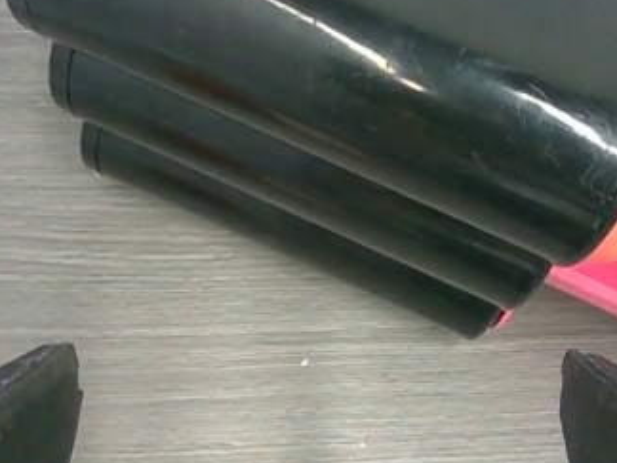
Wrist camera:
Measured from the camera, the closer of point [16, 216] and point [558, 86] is point [558, 86].
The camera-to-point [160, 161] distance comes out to three hundred forty-six millimetres.
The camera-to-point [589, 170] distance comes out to two hundred twenty millimetres.
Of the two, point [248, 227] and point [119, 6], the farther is point [248, 227].
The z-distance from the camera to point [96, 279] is three hundred eighty-three millimetres.
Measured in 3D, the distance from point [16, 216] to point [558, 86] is two hundred sixty-eight millimetres.
